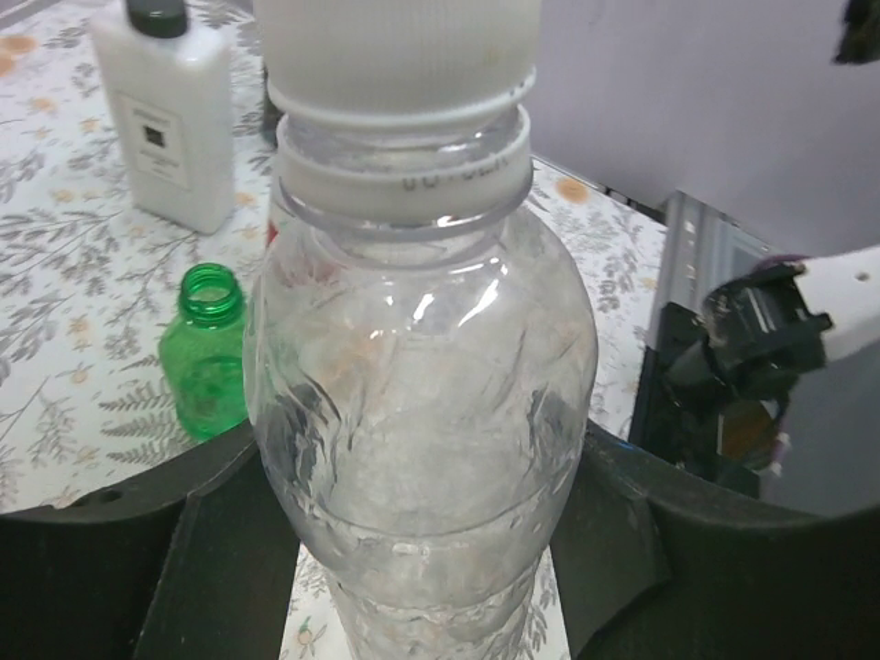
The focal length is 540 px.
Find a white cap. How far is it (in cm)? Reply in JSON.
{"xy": [365, 65], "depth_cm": 5.1}
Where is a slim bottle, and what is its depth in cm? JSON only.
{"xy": [200, 347], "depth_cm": 27.0}
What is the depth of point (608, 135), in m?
0.648
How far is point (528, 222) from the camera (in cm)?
7.6
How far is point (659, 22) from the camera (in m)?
0.542
